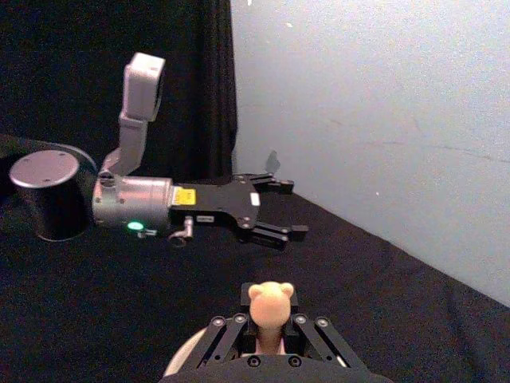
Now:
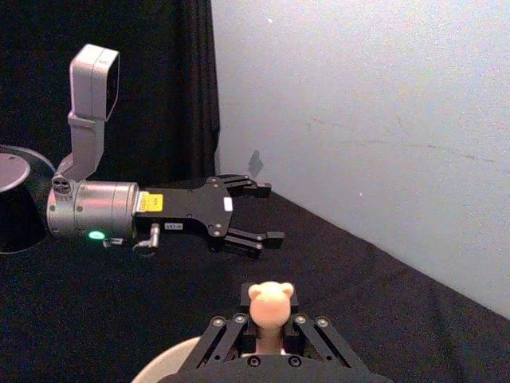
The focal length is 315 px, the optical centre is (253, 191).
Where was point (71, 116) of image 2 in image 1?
[123, 117]
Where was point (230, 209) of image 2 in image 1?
[257, 204]
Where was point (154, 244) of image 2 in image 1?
[189, 234]
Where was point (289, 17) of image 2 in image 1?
[309, 22]
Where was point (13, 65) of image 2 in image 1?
[45, 68]
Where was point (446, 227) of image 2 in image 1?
[461, 225]
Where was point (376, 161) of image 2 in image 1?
[392, 161]
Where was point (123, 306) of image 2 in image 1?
[154, 292]
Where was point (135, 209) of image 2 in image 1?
[170, 202]
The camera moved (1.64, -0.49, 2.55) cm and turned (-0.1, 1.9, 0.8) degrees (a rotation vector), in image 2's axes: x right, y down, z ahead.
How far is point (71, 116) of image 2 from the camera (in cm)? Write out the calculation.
Match in image 1: (123, 117)
Lens distortion: small
With the camera's turn undone = (123, 117) rotated by (0.1, -1.9, -0.8) degrees = (109, 117)
Disparity in x = 109 - 71 = 38 px
Pixels from centre = 109 - 253 = -144 px
Depth = (focal length × move right - pixels from centre × move ahead) / disparity = (315 × 1.64 - (-144) × 2.55) / 38 = (516.6 - (-367.2)) / 38 = 883.8 / 38 = 23.3 cm
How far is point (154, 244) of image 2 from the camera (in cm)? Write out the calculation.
Match in image 1: (189, 234)
Lens distortion: small
With the camera's turn undone = (189, 234) rotated by (0.1, -1.9, -0.8) degrees = (179, 235)
Disparity in x = 179 - 154 = 25 px
Pixels from centre = 179 - 253 = -74 px
Depth = (focal length × move right - pixels from centre × move ahead) / disparity = (315 × 1.64 - (-74) × 2.55) / 25 = (516.6 - (-188.7)) / 25 = 705.3 / 25 = 28.2 cm
